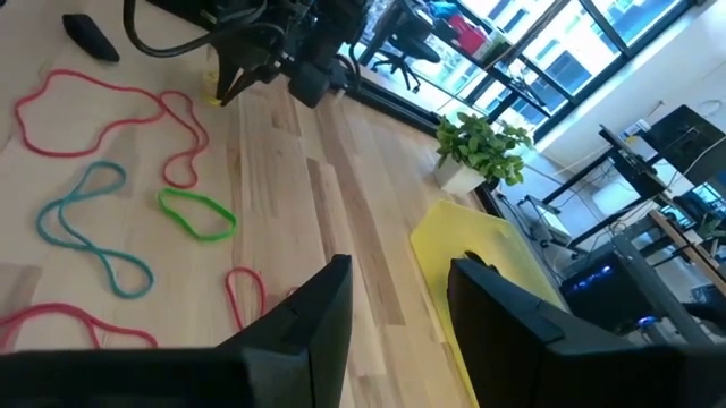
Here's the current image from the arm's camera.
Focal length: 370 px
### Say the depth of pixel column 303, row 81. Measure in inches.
16.6in.

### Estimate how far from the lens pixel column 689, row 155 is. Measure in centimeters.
269.1cm.

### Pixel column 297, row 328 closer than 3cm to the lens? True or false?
False.

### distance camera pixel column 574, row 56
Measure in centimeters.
390.5cm.

